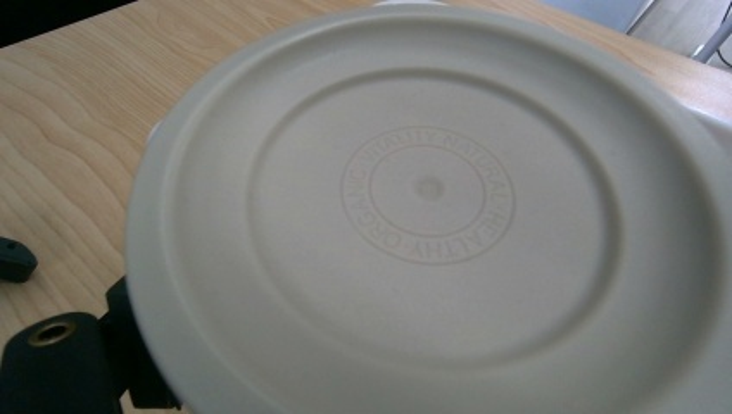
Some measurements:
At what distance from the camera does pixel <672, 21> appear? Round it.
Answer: Roughly 166 cm.
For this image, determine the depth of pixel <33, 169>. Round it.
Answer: About 22 cm.
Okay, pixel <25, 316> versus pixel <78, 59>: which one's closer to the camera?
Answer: That's pixel <25, 316>.
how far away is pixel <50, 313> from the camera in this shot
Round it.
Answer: That's 17 cm.
